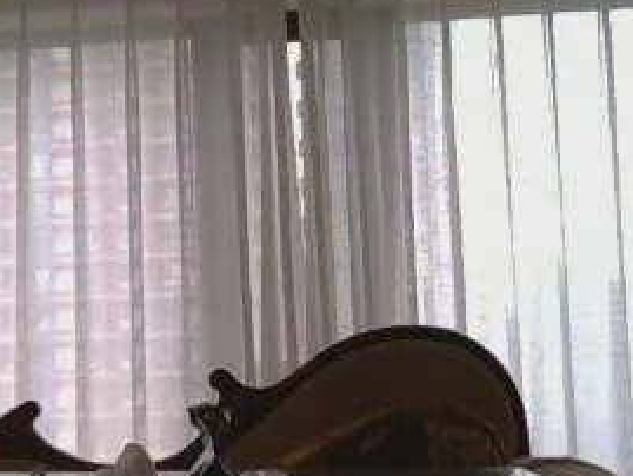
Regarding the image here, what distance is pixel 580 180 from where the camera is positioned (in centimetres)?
326.4

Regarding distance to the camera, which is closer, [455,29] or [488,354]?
[488,354]

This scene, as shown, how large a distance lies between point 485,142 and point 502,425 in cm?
113.4

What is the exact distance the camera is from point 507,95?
3.299 metres

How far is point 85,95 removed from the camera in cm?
320.9

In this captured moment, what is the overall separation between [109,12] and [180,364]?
4.132 ft

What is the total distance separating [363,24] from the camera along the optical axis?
3322 millimetres

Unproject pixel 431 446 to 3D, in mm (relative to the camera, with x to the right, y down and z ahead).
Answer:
(269, 494, 2219)

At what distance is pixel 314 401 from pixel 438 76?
52.86 inches

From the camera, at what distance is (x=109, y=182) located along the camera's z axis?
3.166 meters

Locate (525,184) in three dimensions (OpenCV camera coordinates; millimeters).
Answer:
(679, -168, 3254)

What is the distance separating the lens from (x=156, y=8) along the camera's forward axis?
128.78 inches

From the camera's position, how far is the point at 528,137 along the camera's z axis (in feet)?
10.764

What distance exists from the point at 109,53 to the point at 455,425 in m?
1.811

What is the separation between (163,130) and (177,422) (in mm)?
1008

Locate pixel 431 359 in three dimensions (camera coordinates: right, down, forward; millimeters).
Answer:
(298, 323, 2503)

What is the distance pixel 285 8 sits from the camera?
3.312 meters

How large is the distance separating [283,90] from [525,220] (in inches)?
36.15

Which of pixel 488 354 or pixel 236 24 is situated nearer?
pixel 488 354

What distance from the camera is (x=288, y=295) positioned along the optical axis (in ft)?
10.304

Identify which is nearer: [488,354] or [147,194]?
[488,354]
